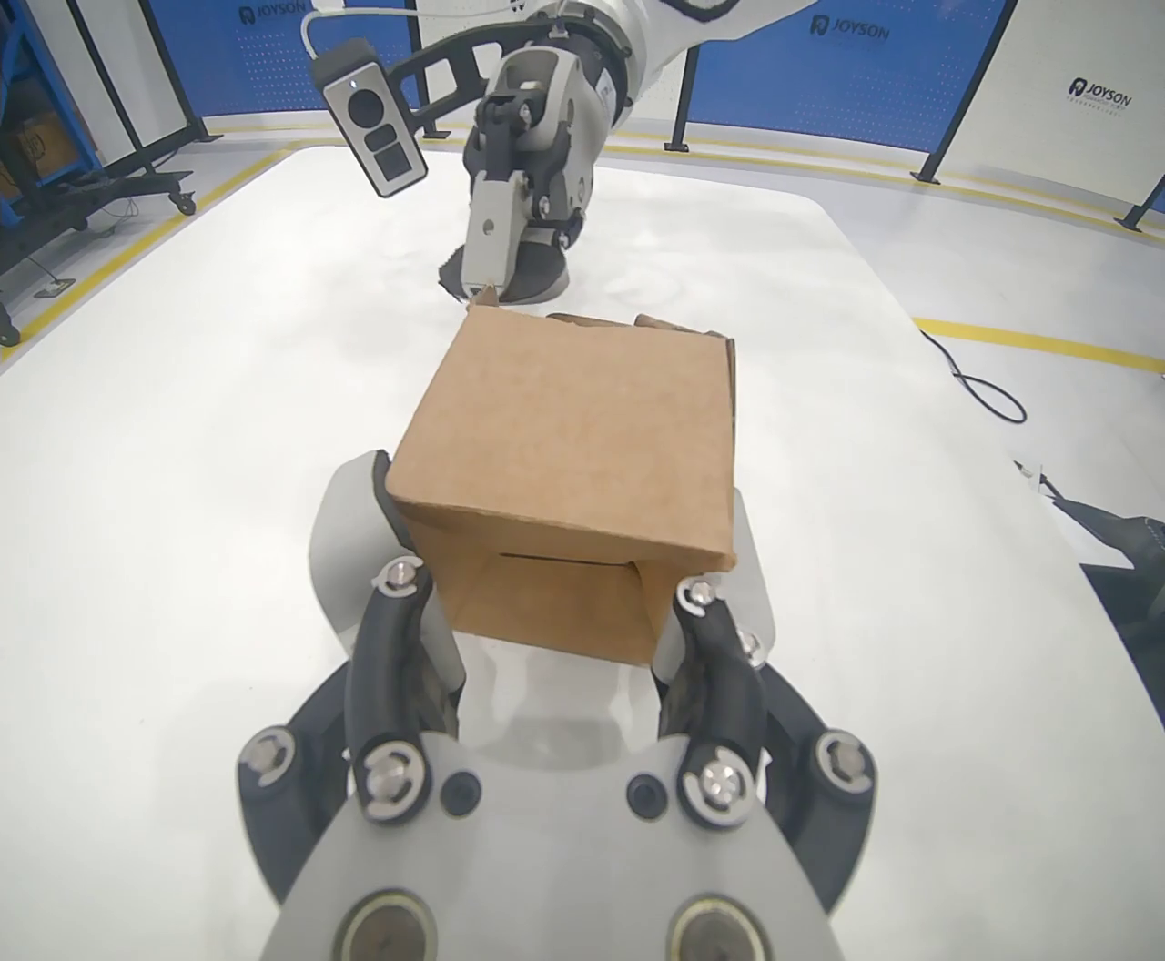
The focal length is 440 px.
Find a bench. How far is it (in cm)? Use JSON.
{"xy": [181, 454], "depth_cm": 20.0}
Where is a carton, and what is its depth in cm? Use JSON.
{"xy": [573, 429], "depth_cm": 11.1}
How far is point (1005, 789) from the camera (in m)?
0.131
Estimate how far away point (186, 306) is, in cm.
27.4
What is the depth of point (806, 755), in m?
0.071
